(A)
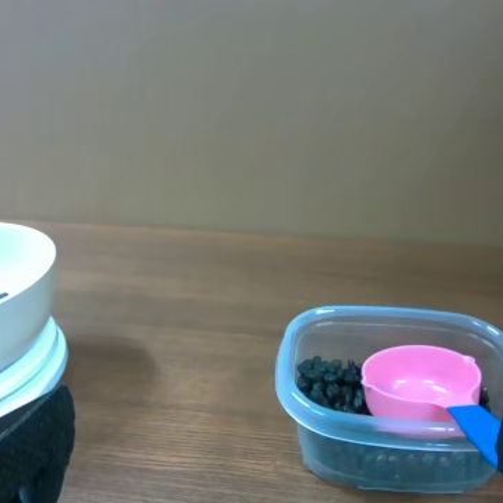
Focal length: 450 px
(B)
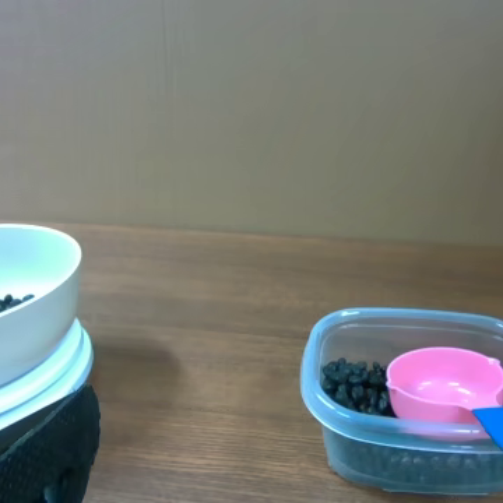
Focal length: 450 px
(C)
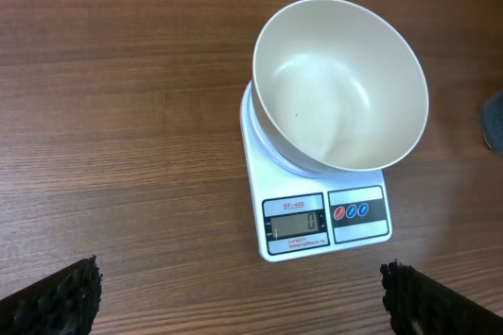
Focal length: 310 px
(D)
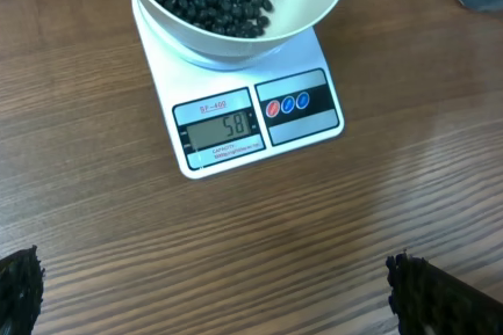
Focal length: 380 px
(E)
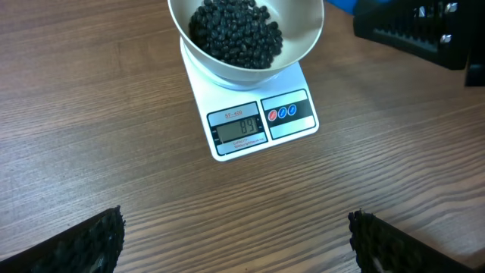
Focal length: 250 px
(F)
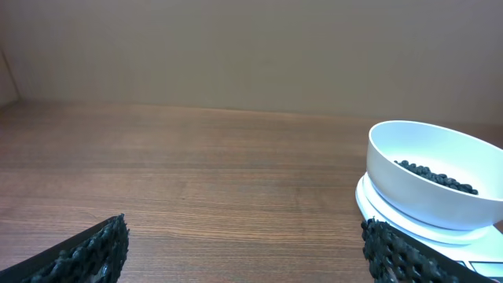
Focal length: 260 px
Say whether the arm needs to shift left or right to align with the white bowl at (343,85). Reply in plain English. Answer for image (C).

I'd say right.

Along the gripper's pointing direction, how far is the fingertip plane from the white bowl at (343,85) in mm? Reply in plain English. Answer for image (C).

I'd say 275 millimeters.

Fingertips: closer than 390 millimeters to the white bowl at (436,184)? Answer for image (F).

yes

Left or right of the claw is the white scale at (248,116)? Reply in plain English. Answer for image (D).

Pretty sure it's right.

